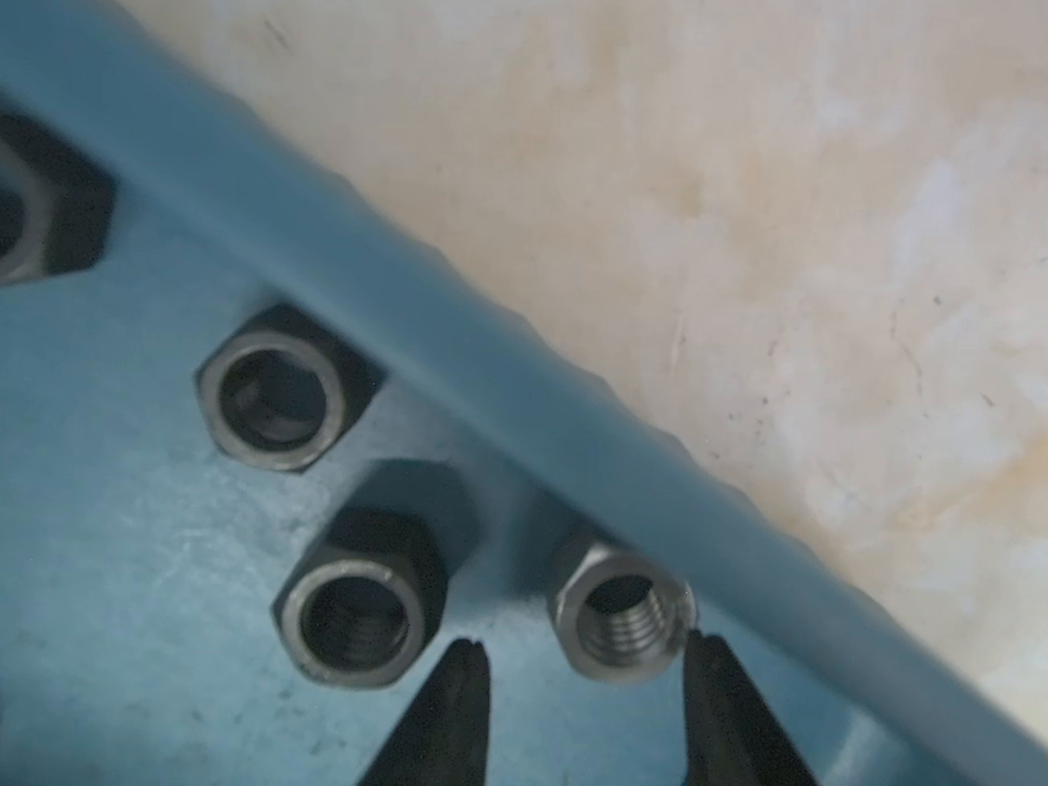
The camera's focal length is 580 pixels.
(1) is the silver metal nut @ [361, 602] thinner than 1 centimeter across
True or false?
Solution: false
